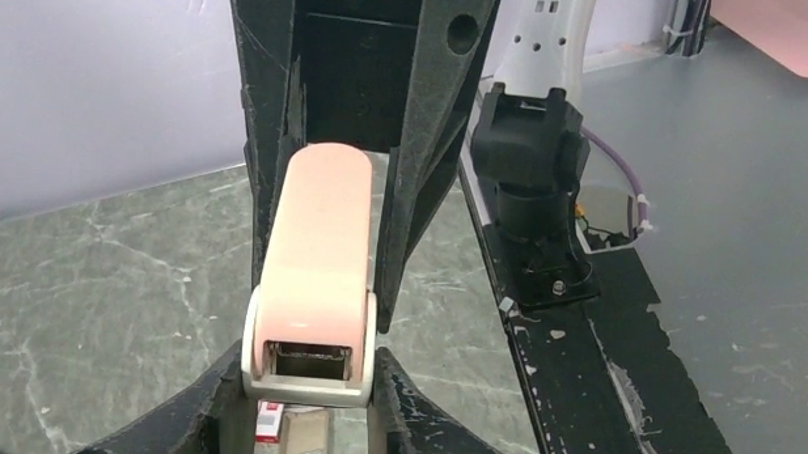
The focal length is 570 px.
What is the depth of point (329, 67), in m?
0.18
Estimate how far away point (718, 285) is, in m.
0.46
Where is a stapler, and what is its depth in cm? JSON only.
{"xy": [316, 268], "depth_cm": 12.1}
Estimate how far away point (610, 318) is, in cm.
46.6
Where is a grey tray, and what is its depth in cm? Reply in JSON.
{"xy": [305, 452], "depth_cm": 45.9}
